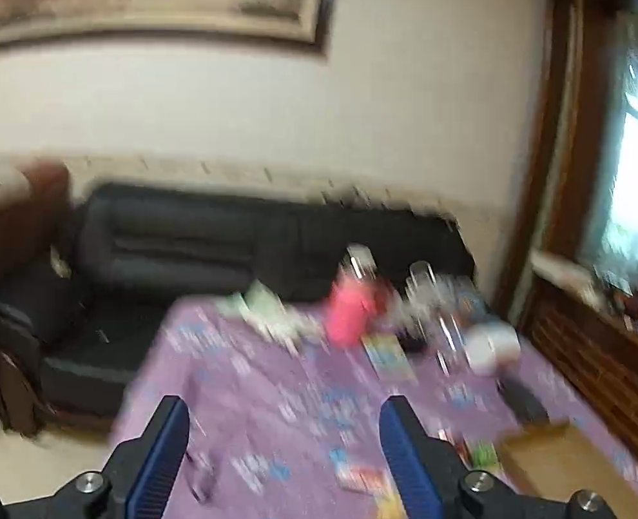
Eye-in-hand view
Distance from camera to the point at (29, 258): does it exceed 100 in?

nope

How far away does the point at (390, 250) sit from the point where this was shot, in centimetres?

Maybe 179.5 cm.

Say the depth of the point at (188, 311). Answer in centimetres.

It's about 78.4 cm away.

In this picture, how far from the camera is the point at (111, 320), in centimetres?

It's 136.7 cm away.

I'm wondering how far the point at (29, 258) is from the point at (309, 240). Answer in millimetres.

About 1191 mm apart.

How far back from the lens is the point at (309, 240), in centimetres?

I'd estimate 171.2 cm.

